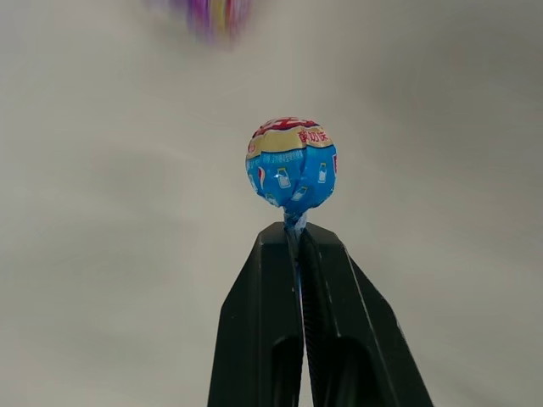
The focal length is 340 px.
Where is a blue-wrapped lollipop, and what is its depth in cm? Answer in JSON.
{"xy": [291, 163], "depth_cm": 8.8}
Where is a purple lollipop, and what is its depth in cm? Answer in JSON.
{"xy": [211, 15], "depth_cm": 16.2}
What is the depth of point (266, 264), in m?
0.072
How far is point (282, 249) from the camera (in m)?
0.078
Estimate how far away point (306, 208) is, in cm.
9.1
